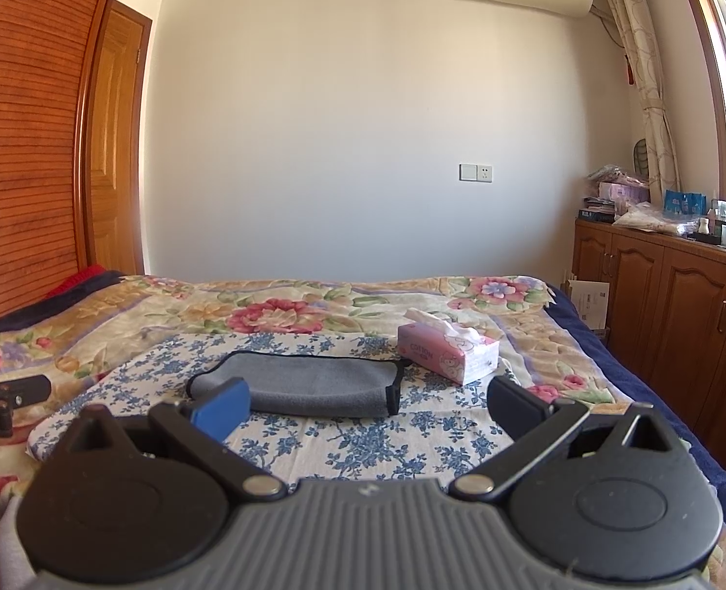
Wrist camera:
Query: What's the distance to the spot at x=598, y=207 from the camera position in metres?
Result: 1.49 m
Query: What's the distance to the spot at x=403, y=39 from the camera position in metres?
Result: 1.54 m
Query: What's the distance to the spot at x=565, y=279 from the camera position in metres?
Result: 1.79 m
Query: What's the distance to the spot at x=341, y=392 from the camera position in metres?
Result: 0.49 m
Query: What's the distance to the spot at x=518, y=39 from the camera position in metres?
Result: 1.46 m
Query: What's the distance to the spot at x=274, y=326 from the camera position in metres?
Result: 0.84 m
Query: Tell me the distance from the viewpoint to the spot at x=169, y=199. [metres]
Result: 1.87 m
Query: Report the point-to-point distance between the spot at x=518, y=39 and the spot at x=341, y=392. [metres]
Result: 2.01 m
